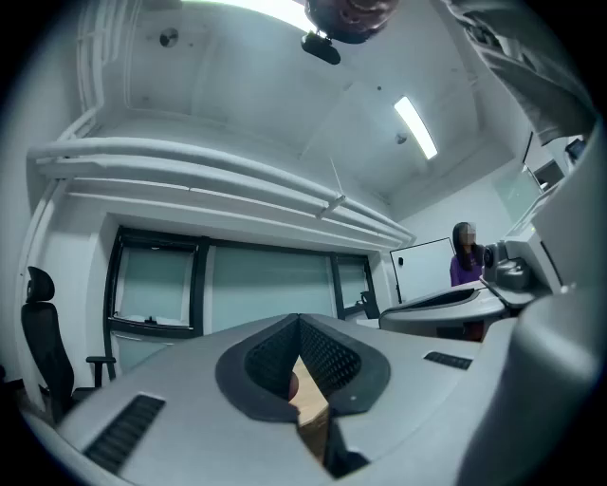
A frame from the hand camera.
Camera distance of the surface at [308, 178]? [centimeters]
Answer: The surface at [308, 178] sits about 183.9 centimeters away.
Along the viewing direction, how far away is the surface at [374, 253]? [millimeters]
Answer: The camera is 2306 millimeters from the surface at [374, 253].
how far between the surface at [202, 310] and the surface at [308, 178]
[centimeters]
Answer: Estimated: 191.1 centimeters.
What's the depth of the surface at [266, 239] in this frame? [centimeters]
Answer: Around 144.5 centimeters.
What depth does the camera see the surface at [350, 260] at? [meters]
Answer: About 2.177 meters.
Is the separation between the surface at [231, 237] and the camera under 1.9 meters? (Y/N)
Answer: Y.
